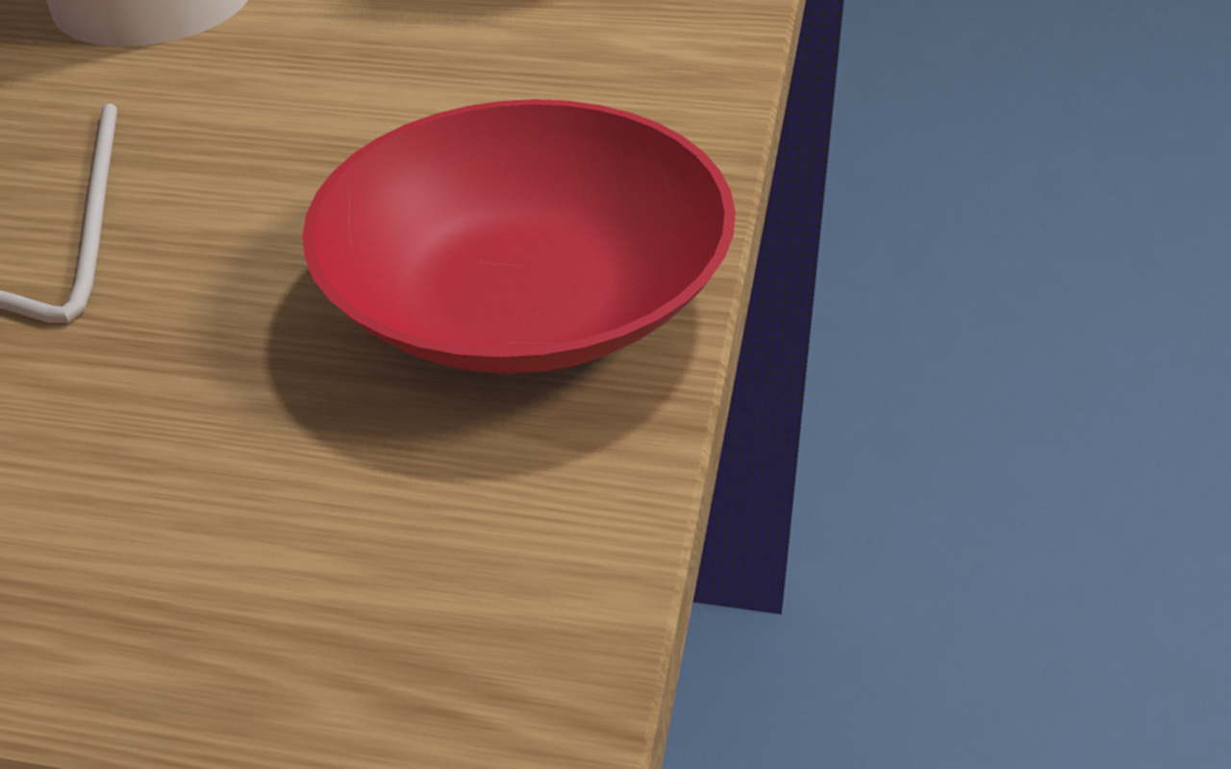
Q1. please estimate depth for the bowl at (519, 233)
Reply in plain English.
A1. Maybe 40.0 cm.

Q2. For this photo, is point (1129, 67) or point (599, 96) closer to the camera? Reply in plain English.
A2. Point (599, 96), it seems.

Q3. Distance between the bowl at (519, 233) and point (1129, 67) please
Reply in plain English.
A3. About 190.9 cm apart.

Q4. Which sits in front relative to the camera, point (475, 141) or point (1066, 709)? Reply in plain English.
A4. Point (475, 141) is nearer the lens.

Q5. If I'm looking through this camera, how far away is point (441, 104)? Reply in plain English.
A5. Its depth is about 46.1 cm.

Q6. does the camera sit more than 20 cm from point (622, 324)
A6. yep

